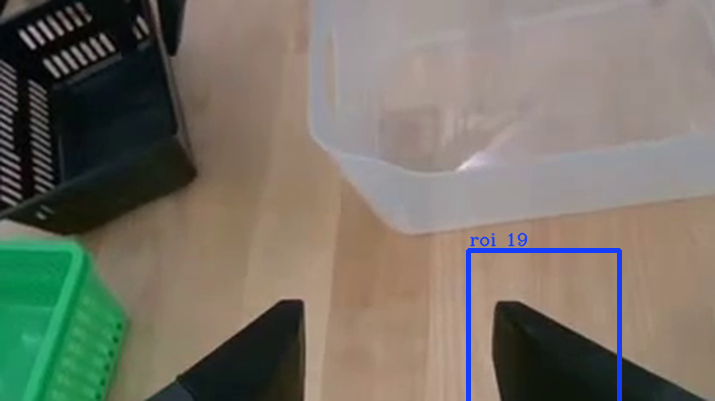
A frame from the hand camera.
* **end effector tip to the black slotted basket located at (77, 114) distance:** 0.375m
